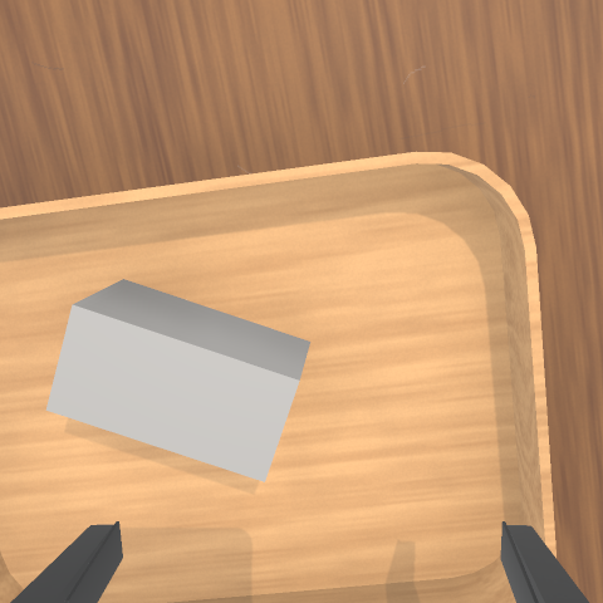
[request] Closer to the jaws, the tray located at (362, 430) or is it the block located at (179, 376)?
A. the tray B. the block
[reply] B. the block
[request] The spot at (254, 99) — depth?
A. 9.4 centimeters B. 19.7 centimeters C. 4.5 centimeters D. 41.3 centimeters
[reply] B. 19.7 centimeters
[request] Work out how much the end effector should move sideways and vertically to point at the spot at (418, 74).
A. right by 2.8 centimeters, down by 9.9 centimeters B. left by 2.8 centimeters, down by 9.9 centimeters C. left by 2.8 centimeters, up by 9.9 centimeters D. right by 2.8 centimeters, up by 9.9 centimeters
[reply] D. right by 2.8 centimeters, up by 9.9 centimeters
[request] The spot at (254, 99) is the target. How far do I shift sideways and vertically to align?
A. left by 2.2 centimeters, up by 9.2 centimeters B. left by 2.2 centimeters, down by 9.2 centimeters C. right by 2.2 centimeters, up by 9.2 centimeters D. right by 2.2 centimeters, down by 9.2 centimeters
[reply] A. left by 2.2 centimeters, up by 9.2 centimeters
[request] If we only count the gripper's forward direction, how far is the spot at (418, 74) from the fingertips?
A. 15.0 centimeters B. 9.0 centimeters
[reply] B. 9.0 centimeters
